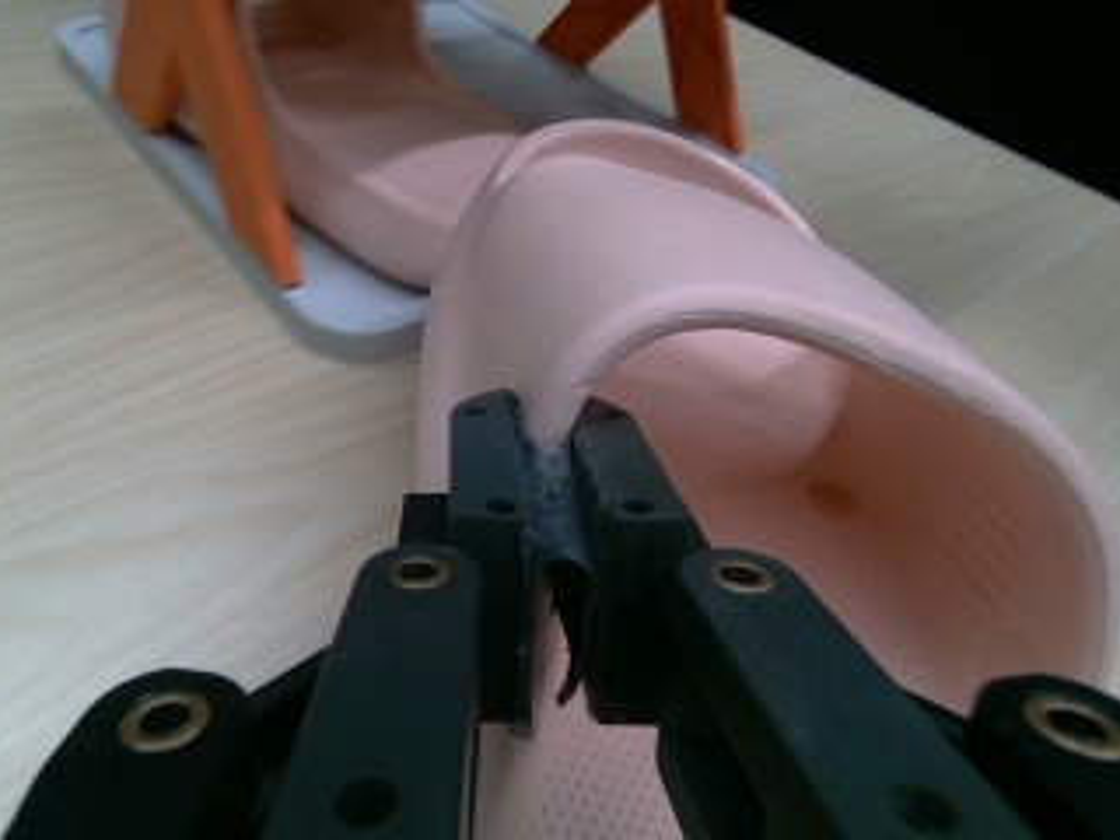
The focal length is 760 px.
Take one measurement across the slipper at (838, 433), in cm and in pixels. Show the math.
Real size ≈ 14.4 cm
Opposite edges: (438, 268), (1114, 547)
Size in pixels = √((1114 - 438)² + (547 - 268)²) = 731 px
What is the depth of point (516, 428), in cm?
10.3
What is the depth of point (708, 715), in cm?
7.0
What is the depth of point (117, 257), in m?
0.26
